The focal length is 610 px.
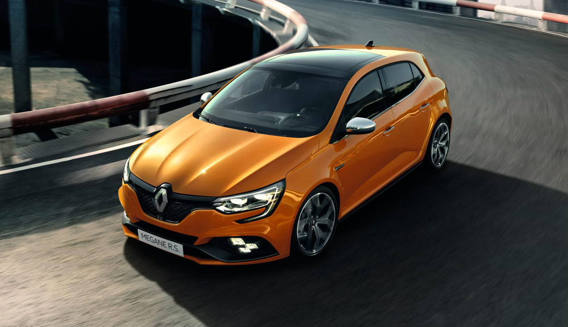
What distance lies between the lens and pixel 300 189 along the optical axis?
5.00 m

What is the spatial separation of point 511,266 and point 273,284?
209 cm

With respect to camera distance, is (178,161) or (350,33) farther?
(350,33)

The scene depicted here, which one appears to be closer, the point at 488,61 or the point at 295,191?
the point at 295,191

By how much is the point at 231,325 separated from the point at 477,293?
196 centimetres

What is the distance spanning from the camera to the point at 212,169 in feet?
16.6

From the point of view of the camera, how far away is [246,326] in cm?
437

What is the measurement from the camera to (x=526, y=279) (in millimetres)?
5016

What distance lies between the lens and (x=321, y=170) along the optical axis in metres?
5.24

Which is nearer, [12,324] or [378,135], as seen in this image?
[12,324]

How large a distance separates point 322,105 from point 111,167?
2966mm

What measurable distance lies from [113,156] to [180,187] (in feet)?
10.2

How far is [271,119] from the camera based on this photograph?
5.90m

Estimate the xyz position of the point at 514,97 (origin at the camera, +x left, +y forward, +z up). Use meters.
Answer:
(-4.37, 11.48, 1.26)

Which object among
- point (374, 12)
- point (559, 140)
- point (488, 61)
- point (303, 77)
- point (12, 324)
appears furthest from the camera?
point (374, 12)

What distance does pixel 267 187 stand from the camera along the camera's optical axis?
4.89 m

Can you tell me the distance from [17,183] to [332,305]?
13.4 feet

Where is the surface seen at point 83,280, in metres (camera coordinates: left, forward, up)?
(1.63, 4.91, -0.95)

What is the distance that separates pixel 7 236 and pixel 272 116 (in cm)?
273

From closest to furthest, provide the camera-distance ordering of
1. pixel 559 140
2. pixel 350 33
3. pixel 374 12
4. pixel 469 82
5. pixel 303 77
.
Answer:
1. pixel 303 77
2. pixel 559 140
3. pixel 469 82
4. pixel 350 33
5. pixel 374 12

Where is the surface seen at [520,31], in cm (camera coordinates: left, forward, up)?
(-824, 2106, 460)

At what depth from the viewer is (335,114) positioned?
5.71m

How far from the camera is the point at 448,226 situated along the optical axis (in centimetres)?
603
